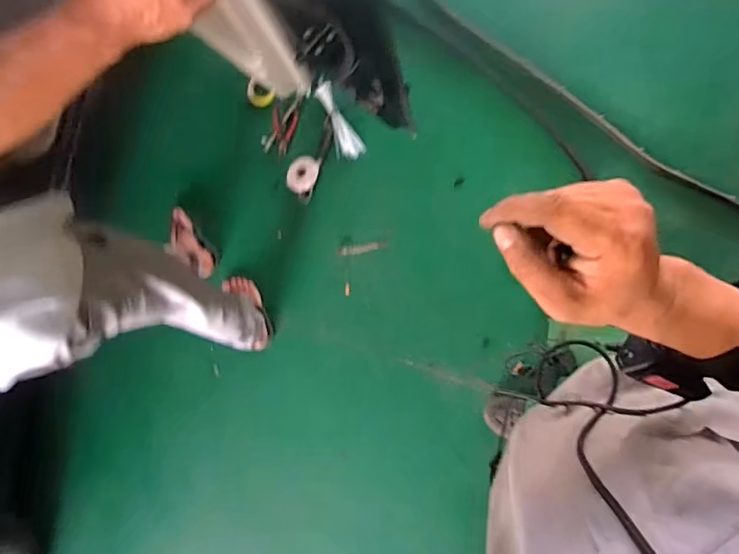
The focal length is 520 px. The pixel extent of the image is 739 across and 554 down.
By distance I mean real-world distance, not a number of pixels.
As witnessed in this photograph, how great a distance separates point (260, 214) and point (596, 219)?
4.660 ft

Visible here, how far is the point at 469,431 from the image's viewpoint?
1501mm

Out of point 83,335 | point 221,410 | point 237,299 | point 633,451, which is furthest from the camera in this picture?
point 221,410

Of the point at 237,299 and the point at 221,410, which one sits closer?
the point at 237,299

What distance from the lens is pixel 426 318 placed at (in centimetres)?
152.9

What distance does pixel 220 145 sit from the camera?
5.525 feet

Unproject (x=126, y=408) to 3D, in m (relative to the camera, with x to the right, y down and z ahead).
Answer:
(-0.789, 0.428, 1.690)

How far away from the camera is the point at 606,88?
4.850ft

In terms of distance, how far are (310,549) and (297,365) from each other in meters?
0.596

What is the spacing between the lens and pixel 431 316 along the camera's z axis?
1526mm

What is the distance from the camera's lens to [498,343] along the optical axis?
4.782 ft

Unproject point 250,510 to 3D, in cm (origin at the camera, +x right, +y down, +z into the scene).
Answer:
(-39.2, 76.7, 171.0)

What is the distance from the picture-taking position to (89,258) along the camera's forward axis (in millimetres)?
937

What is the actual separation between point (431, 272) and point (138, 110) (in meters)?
0.975

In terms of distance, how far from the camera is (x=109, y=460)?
169.5 centimetres

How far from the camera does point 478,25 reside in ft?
5.050

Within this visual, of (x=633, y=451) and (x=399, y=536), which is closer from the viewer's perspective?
(x=633, y=451)

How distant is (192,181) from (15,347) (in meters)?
0.931

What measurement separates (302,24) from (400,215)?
0.810 meters

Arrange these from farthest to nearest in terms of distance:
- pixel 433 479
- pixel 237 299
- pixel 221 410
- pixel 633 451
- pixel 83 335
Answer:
pixel 221 410
pixel 433 479
pixel 237 299
pixel 83 335
pixel 633 451

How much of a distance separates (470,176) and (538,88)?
1.020 ft

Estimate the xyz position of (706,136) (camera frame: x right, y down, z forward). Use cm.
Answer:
(90.5, -37.9, 139.8)
